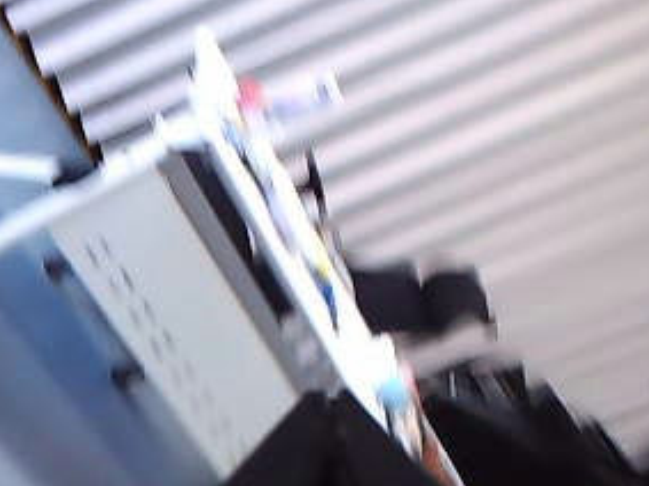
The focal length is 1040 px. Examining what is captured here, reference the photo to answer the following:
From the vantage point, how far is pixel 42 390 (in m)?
2.250

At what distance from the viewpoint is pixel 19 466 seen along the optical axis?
1991 millimetres

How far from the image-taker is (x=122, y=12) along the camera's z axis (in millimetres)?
2917

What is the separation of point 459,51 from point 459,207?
497mm

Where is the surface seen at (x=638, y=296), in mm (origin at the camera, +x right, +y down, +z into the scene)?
(1017, 174, 3379)

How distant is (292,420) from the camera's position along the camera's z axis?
4.72 inches

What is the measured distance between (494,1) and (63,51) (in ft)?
4.050

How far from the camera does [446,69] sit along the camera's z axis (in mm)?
3017

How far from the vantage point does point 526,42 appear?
299.0 centimetres

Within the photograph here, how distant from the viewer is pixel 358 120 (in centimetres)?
307.4

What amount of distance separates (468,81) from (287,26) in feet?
1.818

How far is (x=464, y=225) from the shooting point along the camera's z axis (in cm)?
324.3

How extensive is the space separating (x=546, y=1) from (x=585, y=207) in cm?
67.3

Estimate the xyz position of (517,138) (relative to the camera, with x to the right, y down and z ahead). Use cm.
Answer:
(58.0, -31.5, 312.2)

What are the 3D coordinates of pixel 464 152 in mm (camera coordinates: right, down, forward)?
(423, -274, 3134)

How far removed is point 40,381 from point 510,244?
1602mm

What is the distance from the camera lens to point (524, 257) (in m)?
3.301
